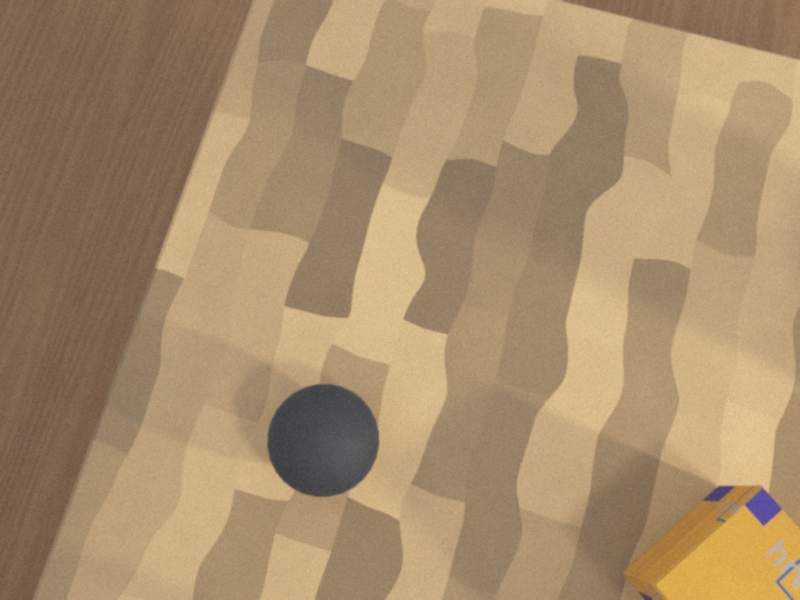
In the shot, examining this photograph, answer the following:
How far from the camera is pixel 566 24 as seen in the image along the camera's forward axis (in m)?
0.34

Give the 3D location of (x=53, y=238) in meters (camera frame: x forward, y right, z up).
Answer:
(1.120, -0.486, 0.086)

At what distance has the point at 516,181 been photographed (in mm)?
328

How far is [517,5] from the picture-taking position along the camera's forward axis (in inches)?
13.63

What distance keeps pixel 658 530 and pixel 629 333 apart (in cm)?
7.5

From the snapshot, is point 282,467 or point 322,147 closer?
point 282,467

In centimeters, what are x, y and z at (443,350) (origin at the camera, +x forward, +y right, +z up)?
(31.2, 1.7, -2.0)

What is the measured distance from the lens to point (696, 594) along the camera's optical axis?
256mm

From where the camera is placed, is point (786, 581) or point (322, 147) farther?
point (322, 147)

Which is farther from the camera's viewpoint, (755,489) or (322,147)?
(322,147)

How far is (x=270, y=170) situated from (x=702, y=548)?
0.703ft

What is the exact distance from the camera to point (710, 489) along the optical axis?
0.30 m

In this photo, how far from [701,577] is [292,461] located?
5.43 inches

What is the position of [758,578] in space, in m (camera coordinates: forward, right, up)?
(0.257, 0.115, -0.089)

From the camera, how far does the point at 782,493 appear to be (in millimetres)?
299

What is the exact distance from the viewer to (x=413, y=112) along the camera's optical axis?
335mm

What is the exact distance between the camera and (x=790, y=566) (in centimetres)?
25.7

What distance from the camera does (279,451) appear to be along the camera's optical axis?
270mm

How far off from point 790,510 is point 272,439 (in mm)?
193

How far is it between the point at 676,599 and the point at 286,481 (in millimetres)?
133

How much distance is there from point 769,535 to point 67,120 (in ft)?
3.73
